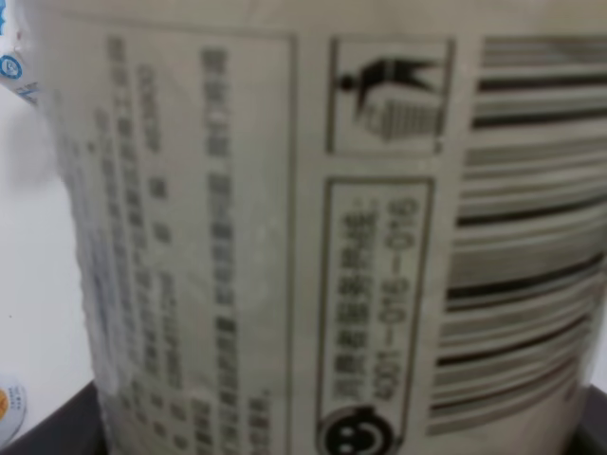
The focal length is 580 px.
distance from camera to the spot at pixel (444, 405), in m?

0.068

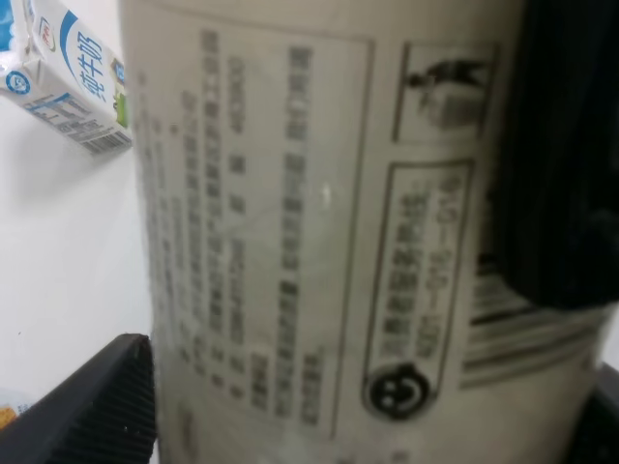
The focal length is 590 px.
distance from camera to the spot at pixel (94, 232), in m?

0.422

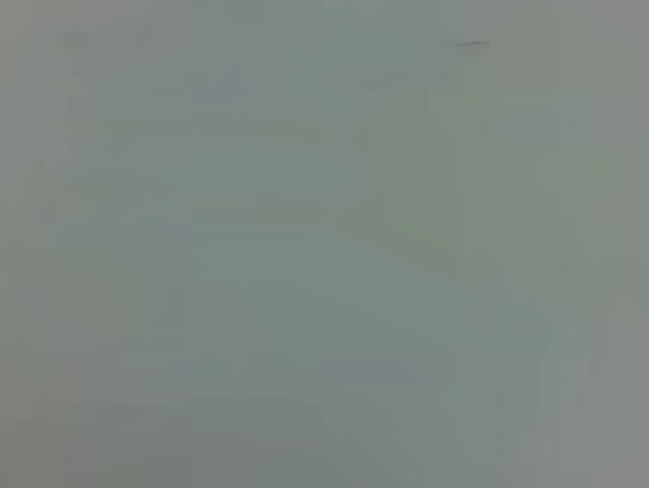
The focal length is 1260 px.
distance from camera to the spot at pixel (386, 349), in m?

0.390

